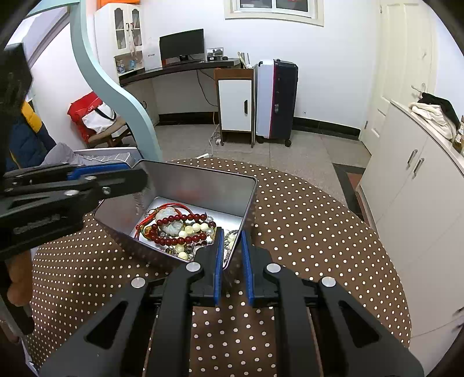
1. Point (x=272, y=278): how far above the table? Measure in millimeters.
91
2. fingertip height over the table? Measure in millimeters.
55
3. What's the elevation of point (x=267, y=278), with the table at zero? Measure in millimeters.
90
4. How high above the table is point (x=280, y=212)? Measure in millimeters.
0
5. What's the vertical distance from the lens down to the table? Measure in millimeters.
172
